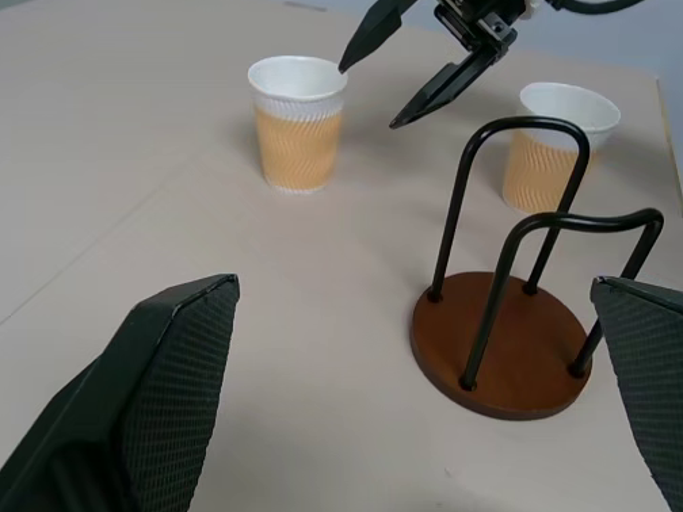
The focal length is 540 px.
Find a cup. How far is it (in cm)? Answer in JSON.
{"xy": [301, 132], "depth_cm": 36.6}
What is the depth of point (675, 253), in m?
0.387
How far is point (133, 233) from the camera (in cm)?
35.6
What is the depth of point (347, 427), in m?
0.262
